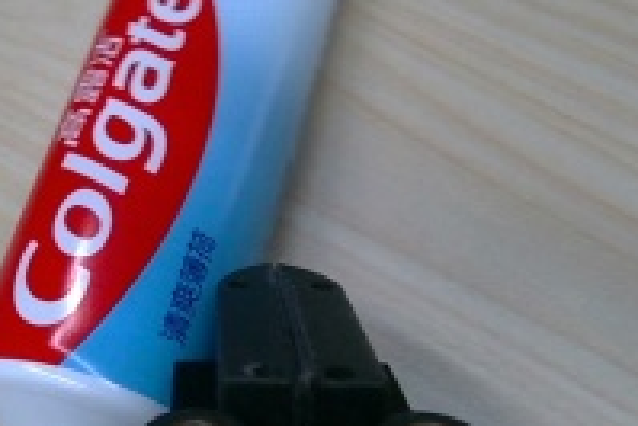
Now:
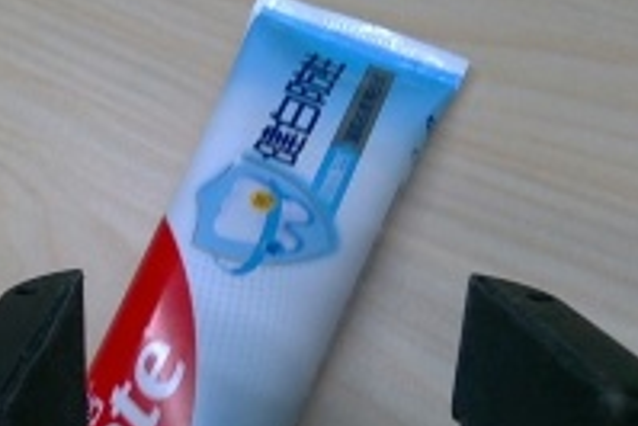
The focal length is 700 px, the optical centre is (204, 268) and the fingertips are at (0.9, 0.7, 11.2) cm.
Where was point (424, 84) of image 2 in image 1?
out of view
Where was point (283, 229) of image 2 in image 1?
out of view
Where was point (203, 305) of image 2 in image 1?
out of view
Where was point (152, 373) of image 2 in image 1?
[168, 5]
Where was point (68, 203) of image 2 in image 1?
out of view
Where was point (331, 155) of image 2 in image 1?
out of view
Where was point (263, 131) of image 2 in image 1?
out of view
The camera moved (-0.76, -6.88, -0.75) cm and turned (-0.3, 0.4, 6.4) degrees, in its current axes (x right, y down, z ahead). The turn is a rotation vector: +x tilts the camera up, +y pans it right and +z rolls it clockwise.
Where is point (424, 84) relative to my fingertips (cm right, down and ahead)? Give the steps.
In image 1: out of view, so can't triangulate
Estimated depth ≈ 17.8 cm
Right of the camera = (x - centre x) · depth / focal length = (424 - 204) · 17.8 / 700 = 5.6 cm
Down from the camera = (y - centre y) · depth / focal length = (84 - 268) · 17.8 / 700 = -4.7 cm
Offset = (right, down, depth) - fingertips = (5.6, -4.7, 17.8) - (0.9, 0.7, 11.2) = (4.7, -5.4, 6.6) cm
Between the fingers? no
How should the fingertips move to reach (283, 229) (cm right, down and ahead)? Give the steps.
In image 1: out of view, so can't triangulate
Estimated depth ≈ 15.1 cm
Right of the camera = (x - centre x) · depth / focal length = (283 - 204) · 15.1 / 700 = 1.7 cm
Down from the camera = (y - centre y) · depth / focal length = (229 - 268) · 15.1 / 700 = -0.8 cm
Offset = (right, down, depth) - fingertips = (1.7, -0.8, 15.1) - (0.9, 0.7, 11.2) = (0.8, -1.5, 3.9) cm
Between the fingers? no
